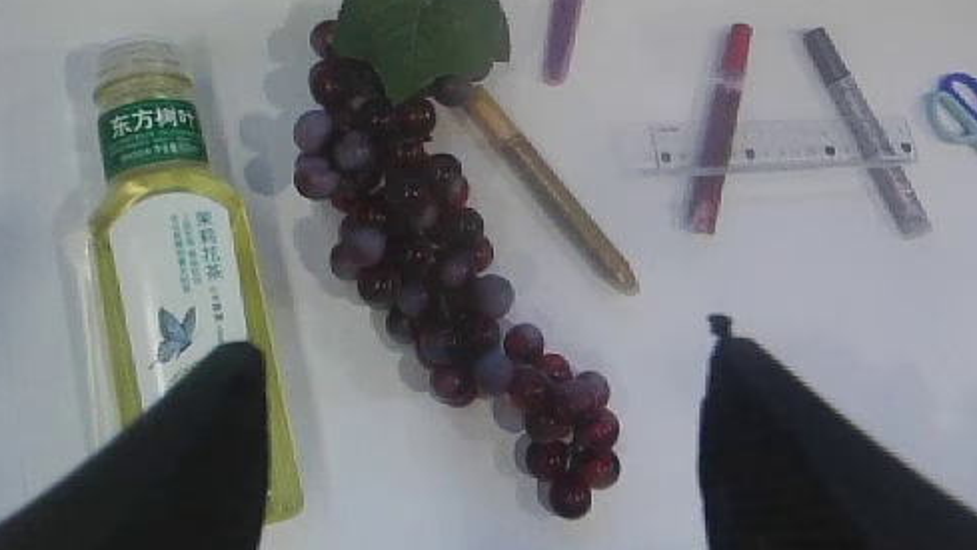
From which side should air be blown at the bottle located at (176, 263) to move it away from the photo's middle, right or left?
Right.
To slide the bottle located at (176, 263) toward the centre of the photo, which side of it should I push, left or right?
Left.
